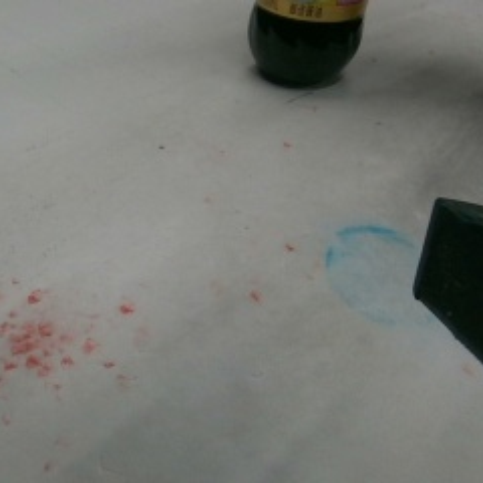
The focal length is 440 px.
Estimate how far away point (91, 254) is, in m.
0.169
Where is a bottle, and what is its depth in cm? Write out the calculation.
Location: (304, 33)
Edge pixels: (250, 43), (359, 43)
Span in pixels = 359 - 250 = 109 px
Physical span ≈ 6.2 cm
Depth = focal length * physical span / span in pixels = 440 * 6.2 / 109 = 25.0 cm
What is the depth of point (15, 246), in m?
0.171
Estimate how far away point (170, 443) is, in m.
0.123
